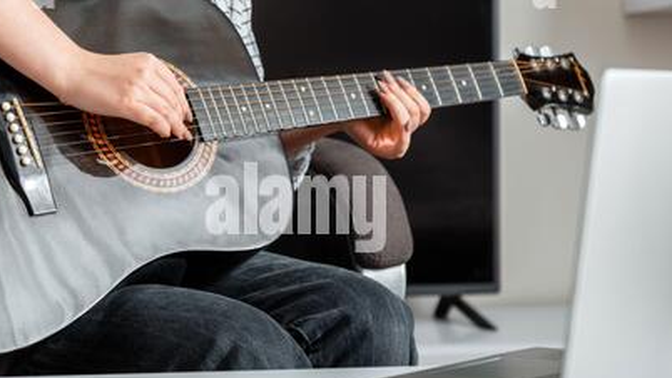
Operator: I'm curious how long the guitar neck at (338, 97) is.
A) 0.7 m
B) 0.4 m
Robot: B
Operator: is the guitar neck at (338, 97) thinner than 0.1 m across
A) No
B) Yes
Robot: B
Operator: Could you estimate how far the dark blue jeans at (229, 320) is from the camera?
A) 1.1 m
B) 2.1 m
Robot: B
